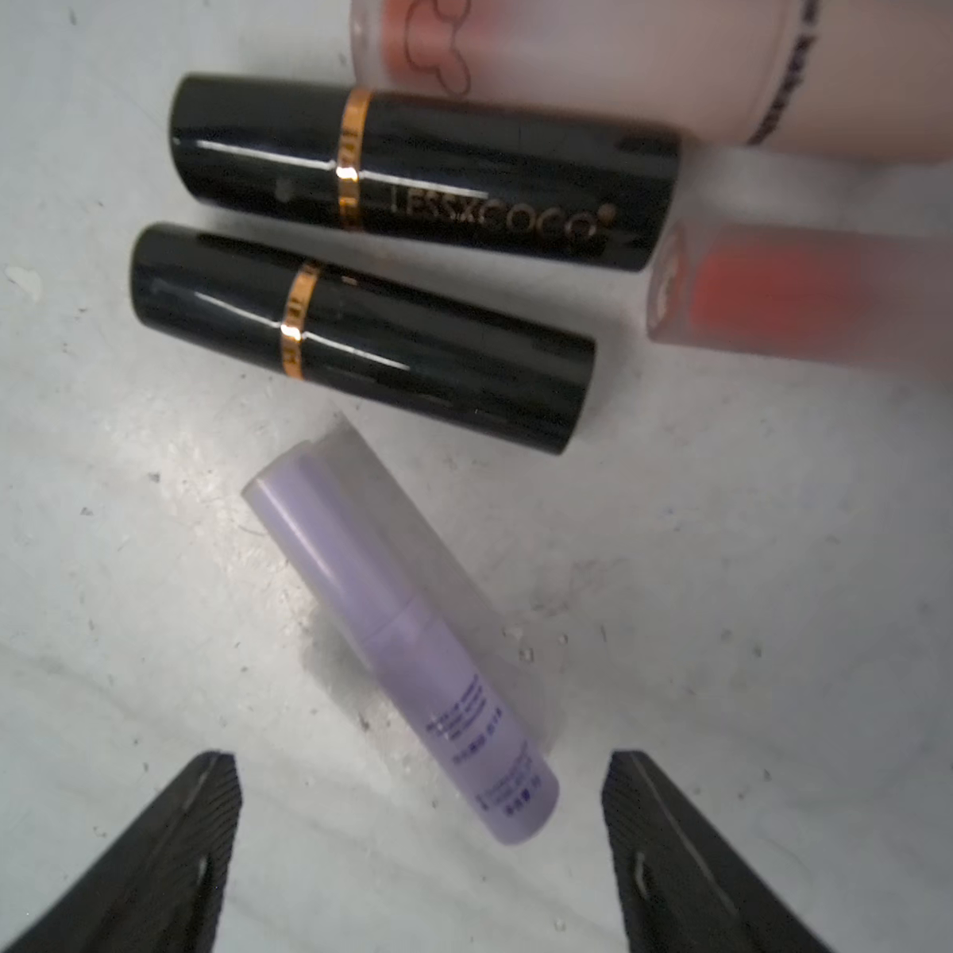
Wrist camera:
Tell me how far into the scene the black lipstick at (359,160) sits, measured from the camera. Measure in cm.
8 cm
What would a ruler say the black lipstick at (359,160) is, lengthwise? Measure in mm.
78 mm
